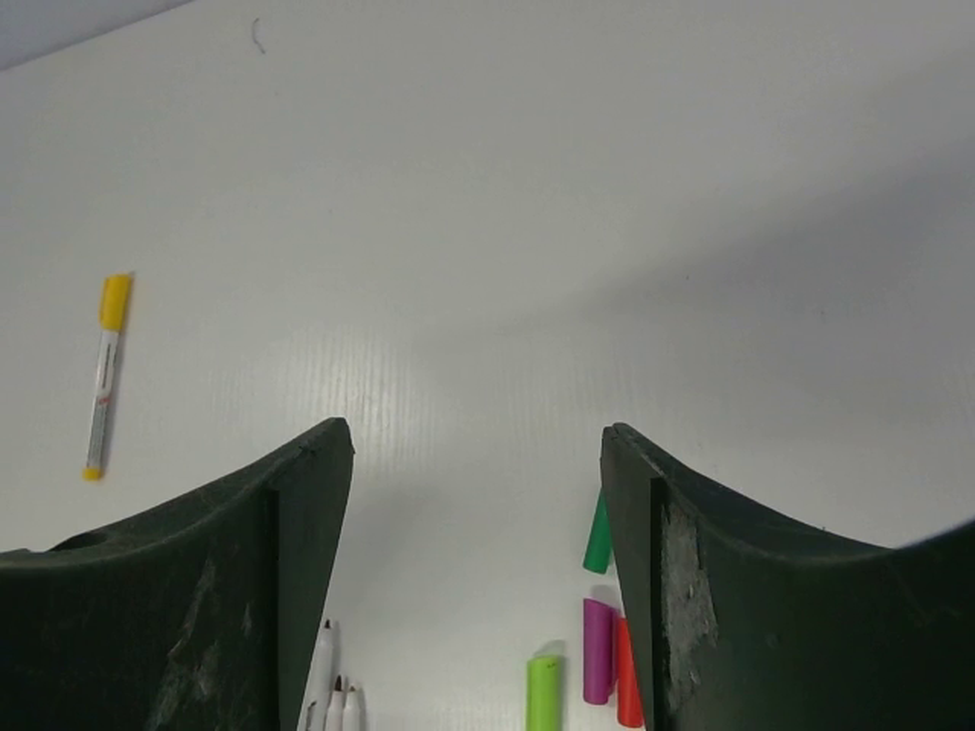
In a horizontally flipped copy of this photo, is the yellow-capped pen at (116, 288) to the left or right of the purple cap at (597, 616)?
Right.
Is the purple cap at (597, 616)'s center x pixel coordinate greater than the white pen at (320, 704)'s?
Yes.
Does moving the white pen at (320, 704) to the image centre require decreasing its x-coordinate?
No.
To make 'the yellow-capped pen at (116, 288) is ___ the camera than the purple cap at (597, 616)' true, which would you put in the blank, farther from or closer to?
Farther from.
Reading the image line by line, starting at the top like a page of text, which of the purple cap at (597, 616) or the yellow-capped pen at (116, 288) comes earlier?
The yellow-capped pen.
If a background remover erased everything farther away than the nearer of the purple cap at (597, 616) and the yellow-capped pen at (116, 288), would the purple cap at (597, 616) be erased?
No.
